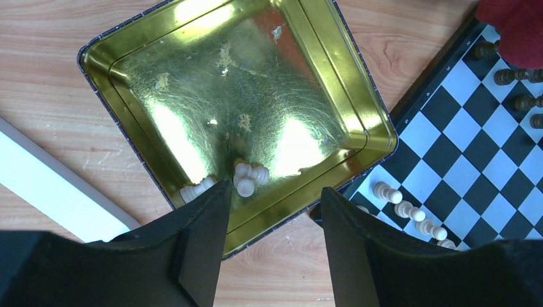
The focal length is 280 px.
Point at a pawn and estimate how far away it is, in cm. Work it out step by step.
Position in the image: (385, 193)
Opposite edges: (374, 187), (401, 200)
Apparent span = √((401 − 374)² + (200 − 187)²) = 30 px
True span ≈ 2.7 cm
Distance = focal length × true span / apparent span = 280 × 2.7 / 30 = 25.2 cm
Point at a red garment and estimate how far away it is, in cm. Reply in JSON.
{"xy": [513, 15], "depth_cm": 19.5}
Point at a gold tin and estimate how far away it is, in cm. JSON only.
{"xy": [230, 80], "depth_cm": 23.3}
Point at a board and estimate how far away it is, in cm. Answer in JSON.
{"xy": [462, 167], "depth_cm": 27.0}
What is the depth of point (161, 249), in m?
0.06
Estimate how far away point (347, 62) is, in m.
0.22
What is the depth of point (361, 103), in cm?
23.0
